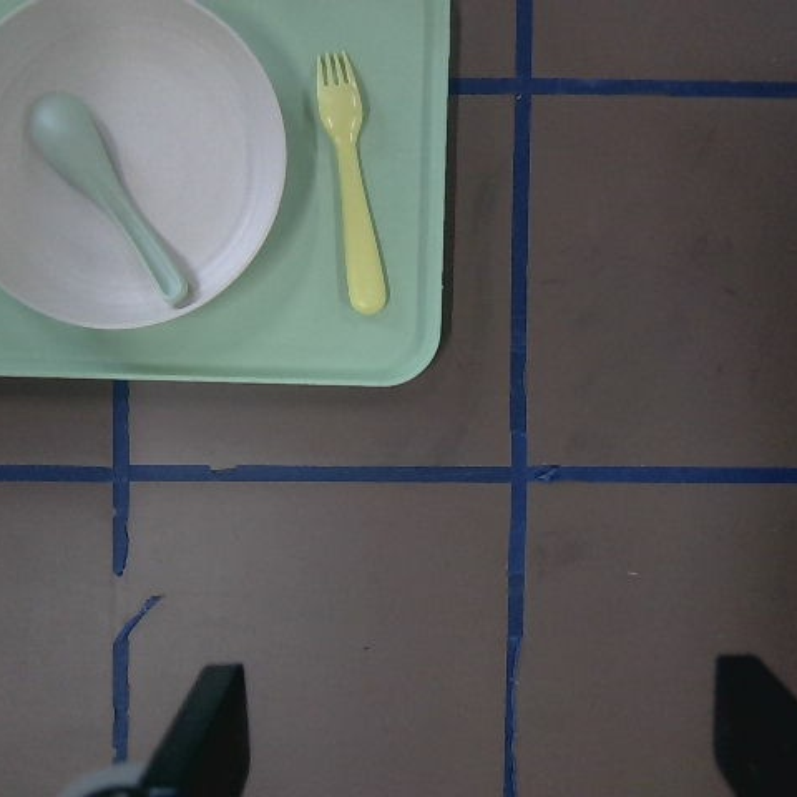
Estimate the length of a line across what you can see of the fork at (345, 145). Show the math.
True size ≈ 15.8 cm
Edge pixels: (332, 54), (369, 314)
Size in the image = √((369 − 332)² + (314 − 54)²) = 263 px
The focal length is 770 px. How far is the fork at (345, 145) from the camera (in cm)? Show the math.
Depth = focal length × true size / size in the image = 770 × 15.8 / 263 = 46.3 cm
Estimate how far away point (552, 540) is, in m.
0.482
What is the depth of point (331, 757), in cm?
48.6
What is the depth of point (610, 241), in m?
0.474
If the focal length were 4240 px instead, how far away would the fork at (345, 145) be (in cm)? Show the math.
Depth = focal length × true size / size in the image = 4240 × 15.8 / 263 = 254.7 cm
